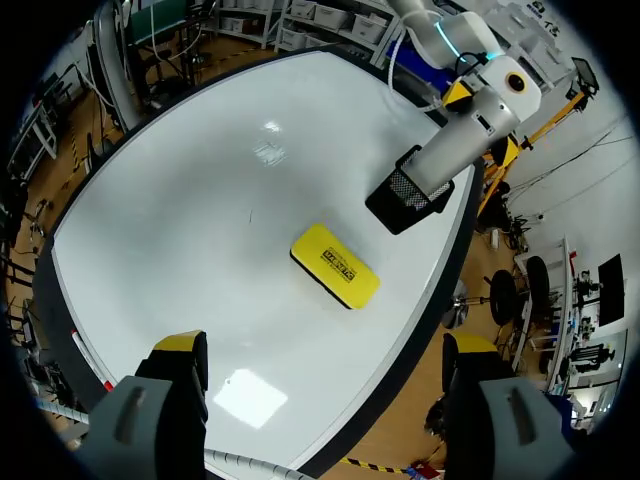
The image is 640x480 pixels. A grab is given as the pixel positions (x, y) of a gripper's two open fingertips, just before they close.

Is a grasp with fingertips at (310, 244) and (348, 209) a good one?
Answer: No

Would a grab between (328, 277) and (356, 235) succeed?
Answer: No

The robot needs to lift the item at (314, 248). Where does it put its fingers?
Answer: [[330, 309], [351, 248]]

